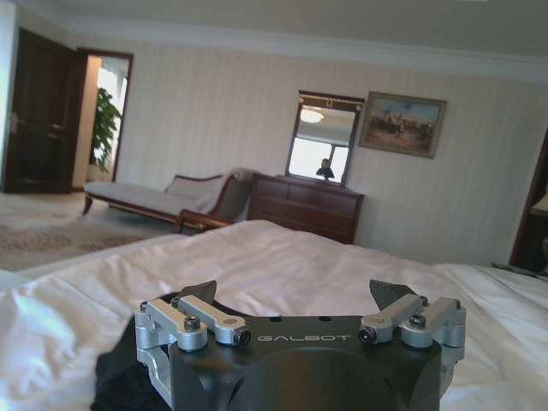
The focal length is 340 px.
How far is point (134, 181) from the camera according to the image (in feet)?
14.147

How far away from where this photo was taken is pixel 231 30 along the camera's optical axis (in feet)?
12.595

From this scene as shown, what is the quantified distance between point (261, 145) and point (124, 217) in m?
1.800

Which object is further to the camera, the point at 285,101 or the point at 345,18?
the point at 285,101

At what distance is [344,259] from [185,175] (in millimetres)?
3063

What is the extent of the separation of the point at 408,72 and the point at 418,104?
0.347 m

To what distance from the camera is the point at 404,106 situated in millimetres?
3451

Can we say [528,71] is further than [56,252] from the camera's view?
Yes

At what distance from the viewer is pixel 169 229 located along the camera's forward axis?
12.402 ft

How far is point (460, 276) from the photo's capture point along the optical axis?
1.459 m

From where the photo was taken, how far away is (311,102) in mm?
3657

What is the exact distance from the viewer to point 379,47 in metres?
3.476

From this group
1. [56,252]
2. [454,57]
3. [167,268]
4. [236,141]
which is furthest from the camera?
[236,141]

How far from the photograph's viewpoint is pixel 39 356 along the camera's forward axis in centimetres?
49.5

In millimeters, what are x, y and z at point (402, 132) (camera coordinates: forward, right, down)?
(3473, 1322, -798)

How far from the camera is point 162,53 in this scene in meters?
4.097

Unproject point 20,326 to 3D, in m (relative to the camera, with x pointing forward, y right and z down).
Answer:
(0.547, -0.413, 0.191)

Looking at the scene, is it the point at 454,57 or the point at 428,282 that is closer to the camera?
the point at 428,282

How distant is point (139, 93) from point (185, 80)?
639mm

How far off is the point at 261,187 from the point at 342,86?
4.592 ft

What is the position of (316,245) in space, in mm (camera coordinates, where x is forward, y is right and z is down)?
(1590, 196, 168)

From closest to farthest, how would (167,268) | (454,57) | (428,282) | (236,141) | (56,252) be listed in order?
(167,268) < (428,282) < (56,252) < (454,57) < (236,141)

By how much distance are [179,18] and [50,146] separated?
237.7 cm
